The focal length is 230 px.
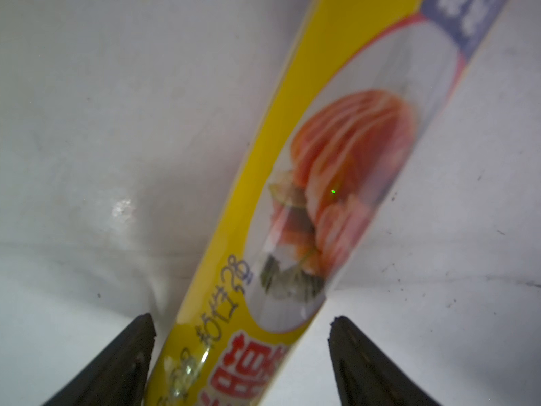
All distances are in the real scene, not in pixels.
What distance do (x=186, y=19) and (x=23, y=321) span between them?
0.123 meters

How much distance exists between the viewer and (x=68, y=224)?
7.5cm

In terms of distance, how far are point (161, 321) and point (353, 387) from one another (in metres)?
0.079

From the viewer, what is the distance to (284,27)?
71 millimetres

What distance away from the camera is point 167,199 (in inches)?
3.16

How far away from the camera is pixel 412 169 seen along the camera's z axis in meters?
0.097

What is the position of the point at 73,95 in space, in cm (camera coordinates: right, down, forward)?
(-6.0, -3.1, 6.3)

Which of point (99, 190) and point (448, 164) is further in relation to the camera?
point (448, 164)

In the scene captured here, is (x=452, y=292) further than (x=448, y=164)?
Yes

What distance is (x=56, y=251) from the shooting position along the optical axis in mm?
77

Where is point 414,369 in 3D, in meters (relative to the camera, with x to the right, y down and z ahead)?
(0.081, 0.089, 0.141)

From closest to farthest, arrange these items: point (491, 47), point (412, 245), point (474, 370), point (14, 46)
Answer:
point (14, 46) < point (491, 47) < point (412, 245) < point (474, 370)

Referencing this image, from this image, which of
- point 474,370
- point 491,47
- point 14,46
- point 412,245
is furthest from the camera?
point 474,370

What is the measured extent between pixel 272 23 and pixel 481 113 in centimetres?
8.6

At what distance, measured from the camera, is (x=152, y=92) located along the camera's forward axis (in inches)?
2.66

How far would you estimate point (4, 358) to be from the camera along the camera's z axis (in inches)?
3.33

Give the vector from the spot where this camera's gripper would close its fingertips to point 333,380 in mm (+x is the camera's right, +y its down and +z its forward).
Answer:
(45, 44, 38)

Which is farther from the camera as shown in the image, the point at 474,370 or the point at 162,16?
the point at 474,370

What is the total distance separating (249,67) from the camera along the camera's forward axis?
0.236ft

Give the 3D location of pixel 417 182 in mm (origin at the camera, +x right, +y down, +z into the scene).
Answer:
(59, -8, 100)

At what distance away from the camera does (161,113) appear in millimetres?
70

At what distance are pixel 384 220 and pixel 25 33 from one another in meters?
0.136

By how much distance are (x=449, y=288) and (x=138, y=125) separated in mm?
155

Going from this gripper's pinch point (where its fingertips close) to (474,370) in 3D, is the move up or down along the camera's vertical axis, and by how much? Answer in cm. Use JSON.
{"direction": "down", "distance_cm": 4.4}

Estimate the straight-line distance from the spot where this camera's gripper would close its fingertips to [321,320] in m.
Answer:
0.042

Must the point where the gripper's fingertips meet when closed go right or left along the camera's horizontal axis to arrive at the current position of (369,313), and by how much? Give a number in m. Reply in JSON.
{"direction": "right", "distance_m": 0.059}
